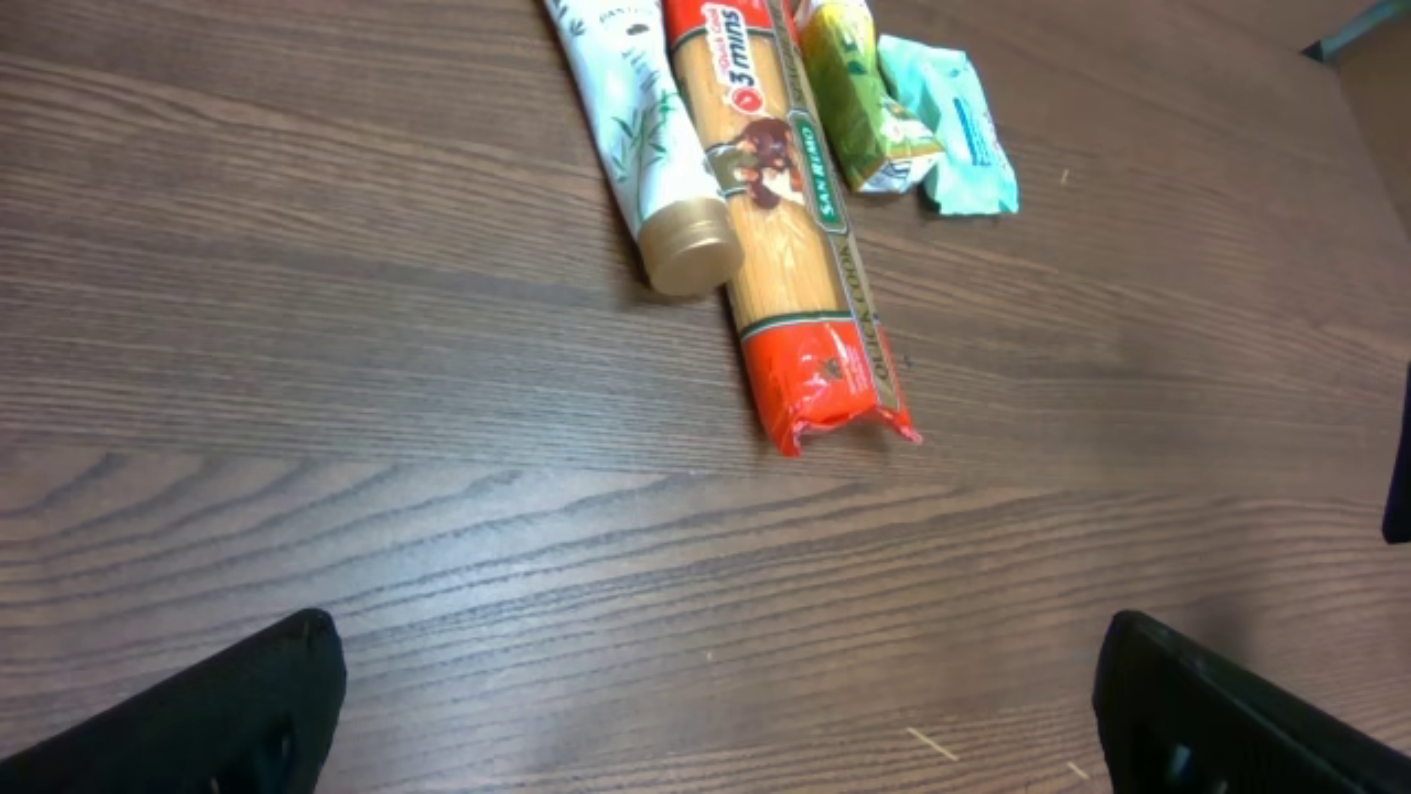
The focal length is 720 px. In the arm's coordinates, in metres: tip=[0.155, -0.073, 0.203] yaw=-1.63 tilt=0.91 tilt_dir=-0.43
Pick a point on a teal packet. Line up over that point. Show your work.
Teal packet: pixel (973, 186)
Going straight down, the gripper lands at: (473, 665)
Error right in the image ≈ 0.275 m
Error up in the image ≈ 0.298 m
Image right, in the arm's axes = (cos(yaw), sin(yaw)) = (cos(-1.63), sin(-1.63)) = (-0.059, -0.998)
Image up, in the arm's axes = (-sin(yaw), cos(yaw)) = (0.998, -0.059)
Move = error right * image right + error up * image up = 0.275 * (-0.059, -0.998) + 0.298 * (0.998, -0.059) = (0.281, -0.292) m
Target = tip + move = (0.155, -0.073) + (0.281, -0.292) = (0.436, -0.365) m
Distance to move = sqrt(0.281^2 + (-0.292)^2) = 0.405 m
Already lined up (within 0.02 m)? 0.405 >= 0.02, so no
